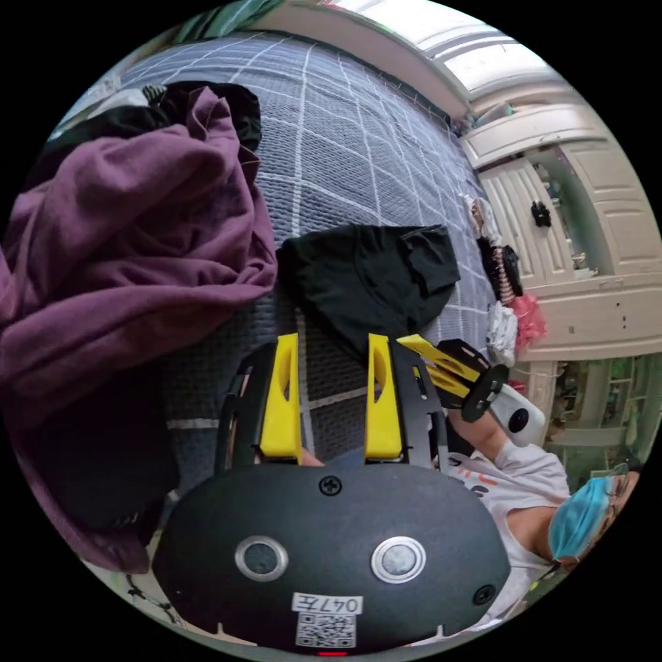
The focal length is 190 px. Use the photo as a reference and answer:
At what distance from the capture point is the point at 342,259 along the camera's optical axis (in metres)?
0.261

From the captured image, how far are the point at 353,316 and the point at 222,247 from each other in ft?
0.581

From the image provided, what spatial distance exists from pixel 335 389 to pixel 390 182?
0.475 m

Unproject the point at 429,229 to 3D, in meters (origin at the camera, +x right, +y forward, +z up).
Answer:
(0.245, 0.419, 0.277)

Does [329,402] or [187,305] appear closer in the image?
[187,305]

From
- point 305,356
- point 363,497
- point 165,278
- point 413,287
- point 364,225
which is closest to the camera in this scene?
point 363,497

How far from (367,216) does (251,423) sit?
0.359 meters

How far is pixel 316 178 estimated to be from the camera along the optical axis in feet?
0.813

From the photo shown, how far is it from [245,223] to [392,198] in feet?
1.236

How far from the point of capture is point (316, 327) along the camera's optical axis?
0.239 m

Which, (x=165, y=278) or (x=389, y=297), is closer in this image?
(x=165, y=278)

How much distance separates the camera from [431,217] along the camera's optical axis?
47.3 cm

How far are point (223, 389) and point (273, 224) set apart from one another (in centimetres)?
19.9

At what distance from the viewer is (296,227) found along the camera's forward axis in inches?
9.00

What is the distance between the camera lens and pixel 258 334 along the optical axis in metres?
0.200

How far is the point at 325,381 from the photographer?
0.243 m

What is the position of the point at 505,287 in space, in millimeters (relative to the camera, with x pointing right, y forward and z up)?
(898, 758, 260)

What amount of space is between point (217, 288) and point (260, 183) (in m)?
0.198

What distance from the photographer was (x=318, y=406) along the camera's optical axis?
237mm

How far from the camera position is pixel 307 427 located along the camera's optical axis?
0.752 feet

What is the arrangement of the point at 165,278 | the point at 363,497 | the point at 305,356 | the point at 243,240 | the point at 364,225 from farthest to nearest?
the point at 364,225 > the point at 305,356 > the point at 243,240 > the point at 165,278 > the point at 363,497

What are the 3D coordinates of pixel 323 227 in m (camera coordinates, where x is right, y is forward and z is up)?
(-0.015, 0.254, 0.157)
